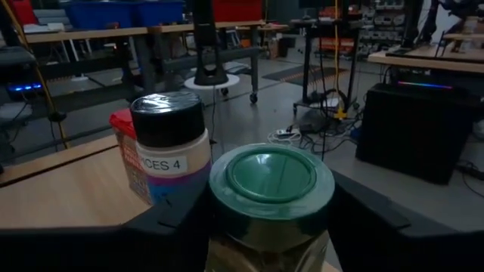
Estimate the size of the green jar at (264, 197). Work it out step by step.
Actual size: about 3.8 cm
Endpoints: (213, 194), (328, 201)
Size in the image = sqrt((328 - 213)^2 + (201 - 194)^2) = 115 px
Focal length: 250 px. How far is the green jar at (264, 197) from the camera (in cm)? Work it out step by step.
Depth = focal length * actual size / size in the image = 250 * 3.8 / 115 = 8.3 cm
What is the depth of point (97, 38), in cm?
200.1
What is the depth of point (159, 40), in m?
2.275
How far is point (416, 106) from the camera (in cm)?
158.8
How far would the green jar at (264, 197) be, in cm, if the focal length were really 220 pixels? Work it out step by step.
Depth = focal length * actual size / size in the image = 220 * 3.8 / 115 = 7.3 cm
